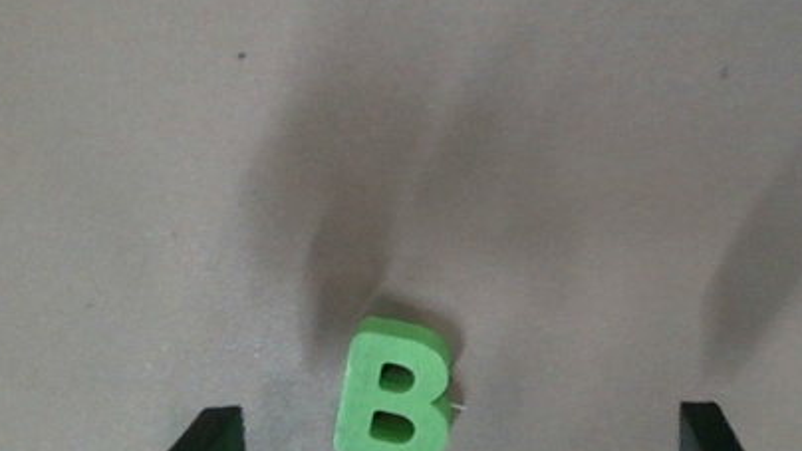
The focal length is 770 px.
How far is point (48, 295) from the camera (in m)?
0.17
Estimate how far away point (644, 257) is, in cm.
16.7
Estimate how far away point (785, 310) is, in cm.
16.8
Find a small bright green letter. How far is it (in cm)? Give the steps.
Location: (396, 410)
Edges: (345, 385), (448, 403)
Size in the image = sqrt((448 - 345)^2 + (403 - 385)^2) = 105 px
True size: about 2.3 cm
Depth = focal length * true size / size in the image = 770 * 2.3 / 105 = 16.9 cm
